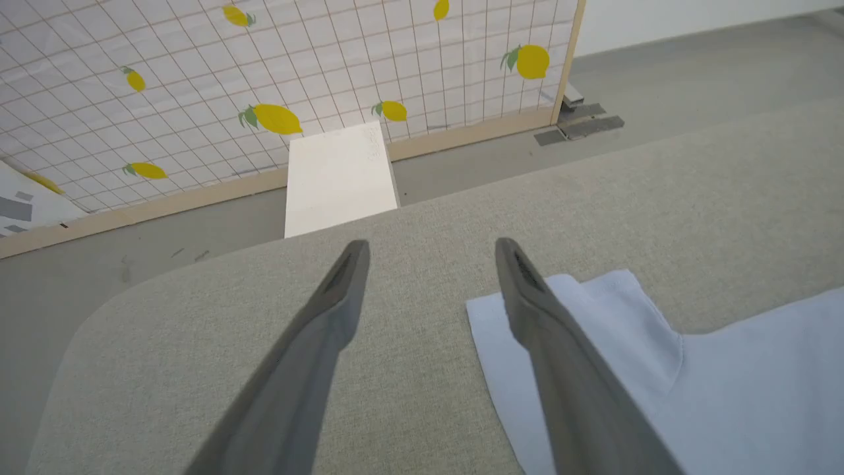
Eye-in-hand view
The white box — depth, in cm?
68.2 centimeters
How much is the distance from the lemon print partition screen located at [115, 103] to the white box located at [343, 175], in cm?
46.1 centimeters
